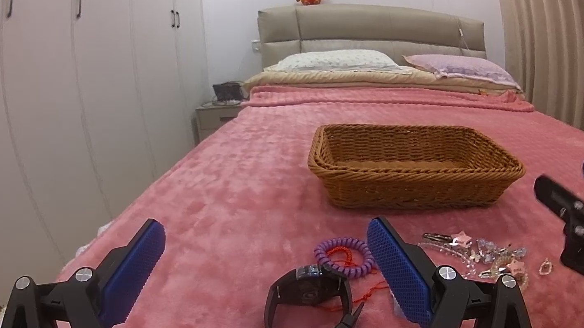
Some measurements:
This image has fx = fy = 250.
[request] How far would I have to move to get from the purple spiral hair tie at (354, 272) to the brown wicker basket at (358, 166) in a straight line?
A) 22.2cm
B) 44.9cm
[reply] A)
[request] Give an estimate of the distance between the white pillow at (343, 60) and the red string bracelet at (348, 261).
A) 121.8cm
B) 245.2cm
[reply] A)
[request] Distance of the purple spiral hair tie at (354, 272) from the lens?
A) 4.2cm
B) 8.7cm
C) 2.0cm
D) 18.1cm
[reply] D)
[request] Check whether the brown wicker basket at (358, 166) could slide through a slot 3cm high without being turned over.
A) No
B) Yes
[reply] A)
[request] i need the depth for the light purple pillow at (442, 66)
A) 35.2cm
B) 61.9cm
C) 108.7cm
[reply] C)
